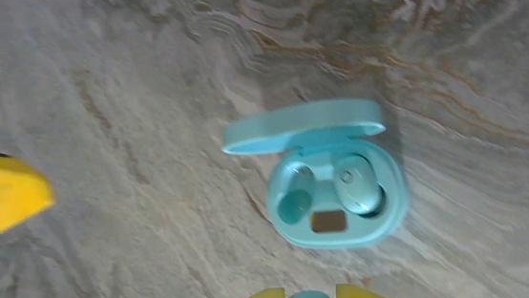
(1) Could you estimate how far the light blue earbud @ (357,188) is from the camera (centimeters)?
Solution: Approximately 13 centimeters.
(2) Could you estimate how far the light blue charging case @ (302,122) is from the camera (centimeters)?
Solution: Approximately 11 centimeters.
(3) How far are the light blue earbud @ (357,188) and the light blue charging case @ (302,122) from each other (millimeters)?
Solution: 35 millimeters
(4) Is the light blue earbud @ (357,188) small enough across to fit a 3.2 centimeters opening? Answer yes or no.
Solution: Yes
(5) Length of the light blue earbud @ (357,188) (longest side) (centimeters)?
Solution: I'd say 2 centimeters.
